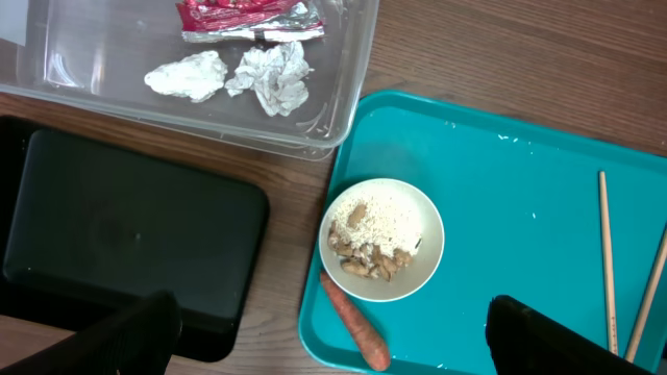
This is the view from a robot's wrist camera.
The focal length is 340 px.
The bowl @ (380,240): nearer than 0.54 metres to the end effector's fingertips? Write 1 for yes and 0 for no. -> 1
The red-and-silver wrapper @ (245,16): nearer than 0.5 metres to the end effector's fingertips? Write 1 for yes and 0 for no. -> 1
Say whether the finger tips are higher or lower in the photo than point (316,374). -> higher
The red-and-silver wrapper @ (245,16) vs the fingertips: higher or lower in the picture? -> higher
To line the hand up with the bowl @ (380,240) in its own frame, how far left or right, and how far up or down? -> right 0.047 metres, down 0.126 metres
